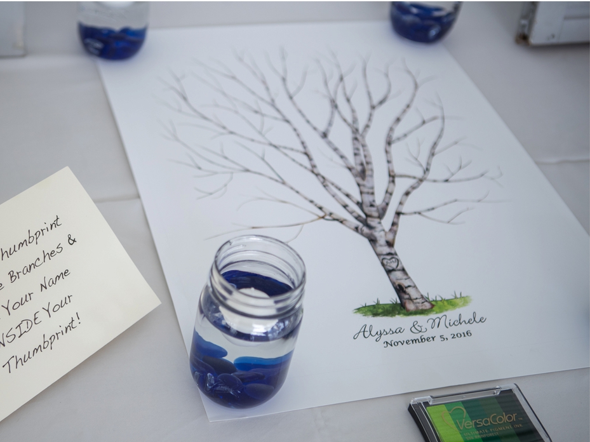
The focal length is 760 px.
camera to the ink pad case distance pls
51.0 cm
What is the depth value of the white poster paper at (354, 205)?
66.7 cm
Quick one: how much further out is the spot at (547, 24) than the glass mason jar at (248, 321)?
40.1 cm
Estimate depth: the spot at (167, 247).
61.4 cm
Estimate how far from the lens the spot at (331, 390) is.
54.2 cm
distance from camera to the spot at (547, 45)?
89.6 cm
